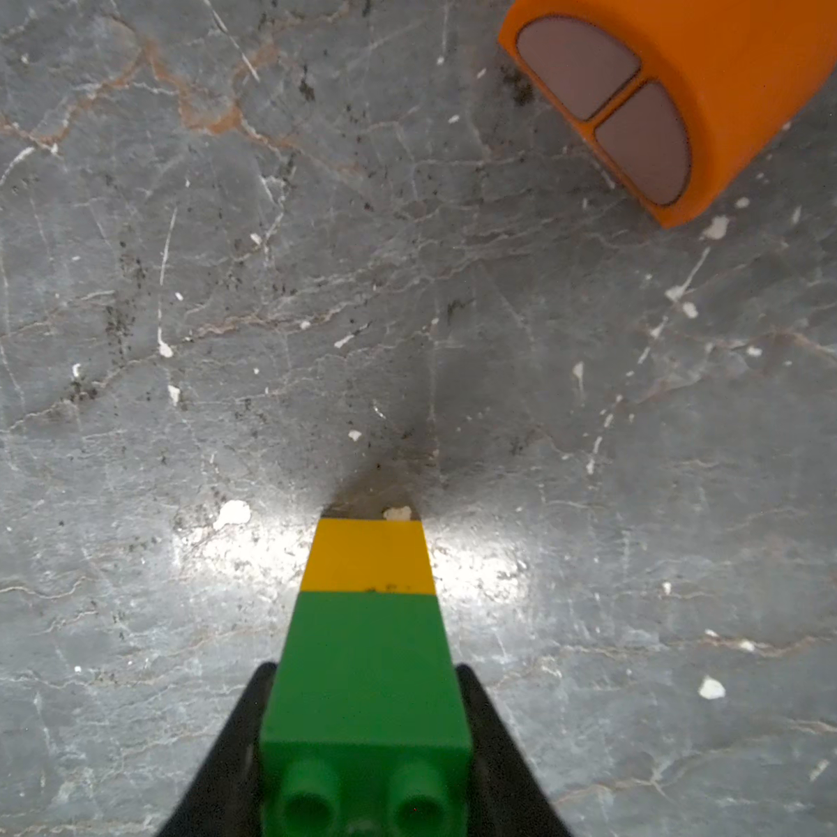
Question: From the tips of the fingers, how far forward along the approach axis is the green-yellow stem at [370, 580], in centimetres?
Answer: 2

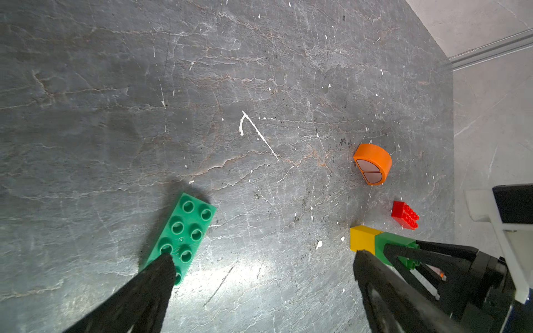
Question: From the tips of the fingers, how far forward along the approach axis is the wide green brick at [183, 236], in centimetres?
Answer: 5

